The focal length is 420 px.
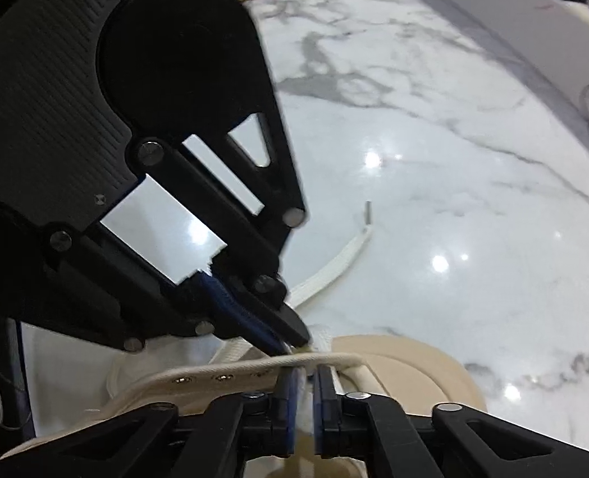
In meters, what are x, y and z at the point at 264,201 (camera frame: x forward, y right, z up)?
(0.124, -0.009, 0.011)

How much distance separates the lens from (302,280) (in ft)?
0.884

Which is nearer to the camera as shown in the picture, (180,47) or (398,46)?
(180,47)

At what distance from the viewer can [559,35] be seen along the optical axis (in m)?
1.124

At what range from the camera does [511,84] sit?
44.8 cm

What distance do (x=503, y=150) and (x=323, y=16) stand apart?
0.299 m

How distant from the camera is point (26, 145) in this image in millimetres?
88

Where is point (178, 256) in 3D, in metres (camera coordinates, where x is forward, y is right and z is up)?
(0.275, -0.078, -0.011)

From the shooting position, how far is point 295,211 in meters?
0.129

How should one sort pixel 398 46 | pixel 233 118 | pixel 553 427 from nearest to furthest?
pixel 233 118 < pixel 553 427 < pixel 398 46

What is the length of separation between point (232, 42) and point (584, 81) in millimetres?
1495

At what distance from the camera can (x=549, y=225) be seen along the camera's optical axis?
0.315m

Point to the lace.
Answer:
(310, 361)

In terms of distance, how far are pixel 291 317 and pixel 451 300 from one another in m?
0.150

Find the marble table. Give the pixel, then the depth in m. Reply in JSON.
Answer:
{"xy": [478, 168], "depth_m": 0.346}

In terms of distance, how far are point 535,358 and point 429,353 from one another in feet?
0.384

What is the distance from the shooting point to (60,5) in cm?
7.3

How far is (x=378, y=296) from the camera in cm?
26.6

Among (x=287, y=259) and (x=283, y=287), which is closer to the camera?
(x=283, y=287)
